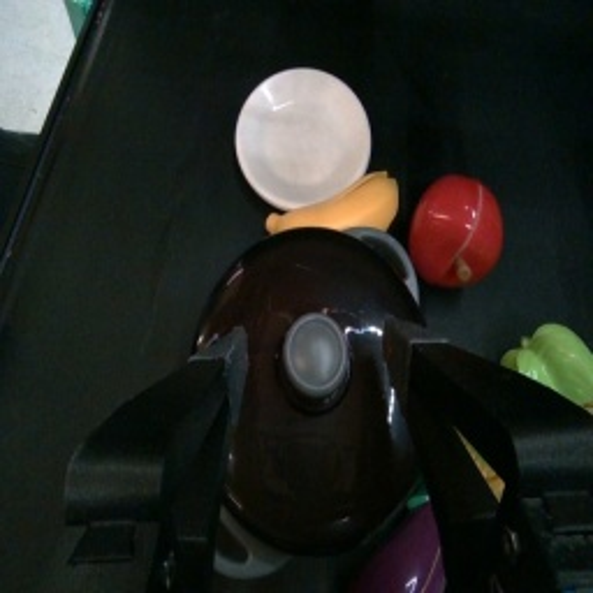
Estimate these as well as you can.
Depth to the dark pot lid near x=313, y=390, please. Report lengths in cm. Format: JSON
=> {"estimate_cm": 13}
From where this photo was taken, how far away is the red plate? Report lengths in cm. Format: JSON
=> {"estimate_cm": null}
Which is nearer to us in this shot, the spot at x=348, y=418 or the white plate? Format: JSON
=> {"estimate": "spot at x=348, y=418"}
